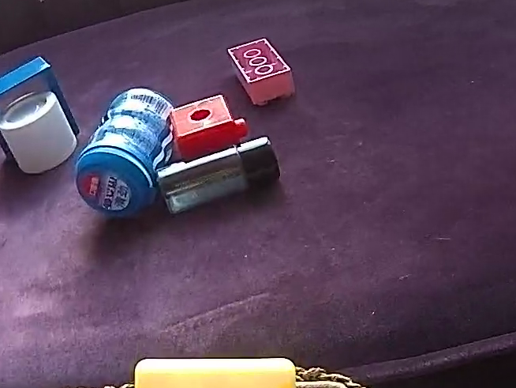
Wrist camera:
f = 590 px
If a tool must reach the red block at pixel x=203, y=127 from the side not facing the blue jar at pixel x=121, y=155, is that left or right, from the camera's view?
Right

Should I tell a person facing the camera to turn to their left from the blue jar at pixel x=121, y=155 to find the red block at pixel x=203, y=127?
Yes

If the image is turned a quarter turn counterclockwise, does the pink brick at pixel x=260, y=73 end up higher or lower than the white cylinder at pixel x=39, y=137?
Higher

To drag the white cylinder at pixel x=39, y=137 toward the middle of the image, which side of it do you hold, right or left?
Right

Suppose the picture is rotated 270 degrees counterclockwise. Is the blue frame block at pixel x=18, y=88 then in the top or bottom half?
Top

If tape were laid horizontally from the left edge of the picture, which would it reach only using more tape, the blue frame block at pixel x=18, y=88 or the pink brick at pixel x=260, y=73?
The pink brick

